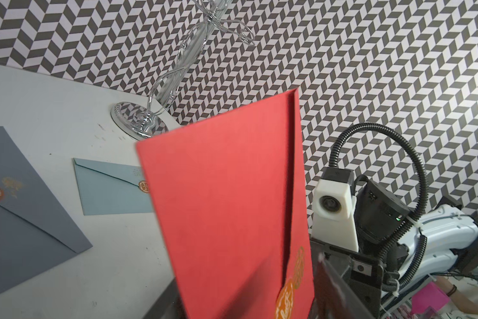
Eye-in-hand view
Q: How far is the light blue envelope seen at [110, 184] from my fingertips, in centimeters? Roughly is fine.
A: 37
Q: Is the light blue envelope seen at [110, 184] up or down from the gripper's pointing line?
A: down
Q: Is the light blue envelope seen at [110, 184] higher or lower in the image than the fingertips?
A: higher
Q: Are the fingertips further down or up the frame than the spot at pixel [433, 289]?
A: up
